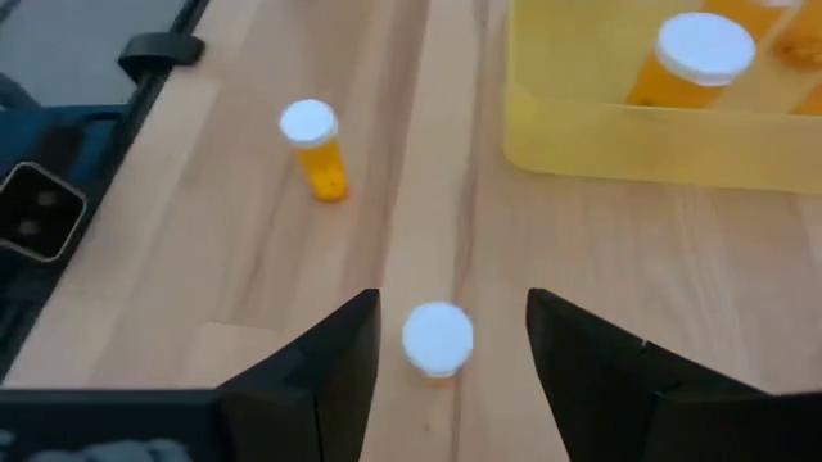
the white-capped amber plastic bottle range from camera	6 inches
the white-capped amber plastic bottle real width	1 inch
